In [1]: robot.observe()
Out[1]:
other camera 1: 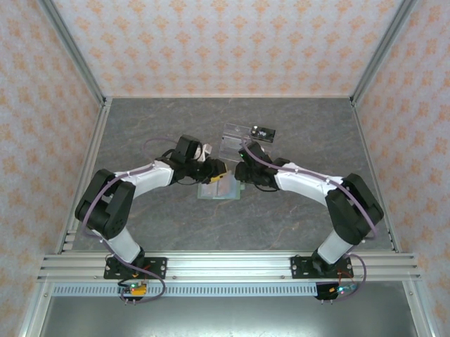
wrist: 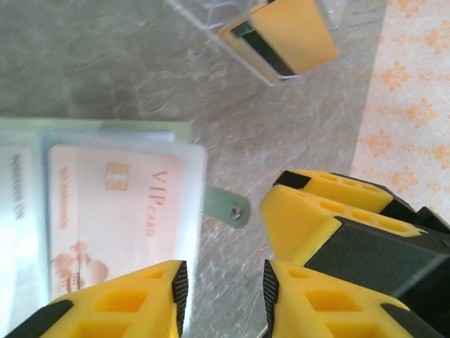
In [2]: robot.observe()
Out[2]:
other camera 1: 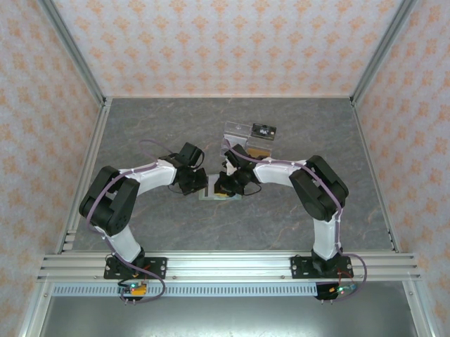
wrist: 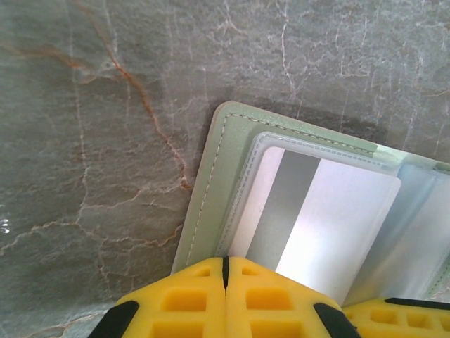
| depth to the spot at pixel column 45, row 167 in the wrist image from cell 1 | 11cm |
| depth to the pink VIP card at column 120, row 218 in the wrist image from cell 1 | 13cm |
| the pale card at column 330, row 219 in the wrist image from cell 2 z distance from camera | 10cm |
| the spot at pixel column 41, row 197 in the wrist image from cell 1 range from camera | 11cm |
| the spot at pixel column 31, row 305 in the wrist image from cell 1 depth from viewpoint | 12cm |
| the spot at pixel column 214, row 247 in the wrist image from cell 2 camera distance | 9cm |
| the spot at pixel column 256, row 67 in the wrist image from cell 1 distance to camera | 22cm |
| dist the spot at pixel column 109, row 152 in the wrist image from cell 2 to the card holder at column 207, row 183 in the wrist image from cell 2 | 3cm |
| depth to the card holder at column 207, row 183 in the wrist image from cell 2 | 8cm |
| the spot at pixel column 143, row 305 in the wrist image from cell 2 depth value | 6cm |
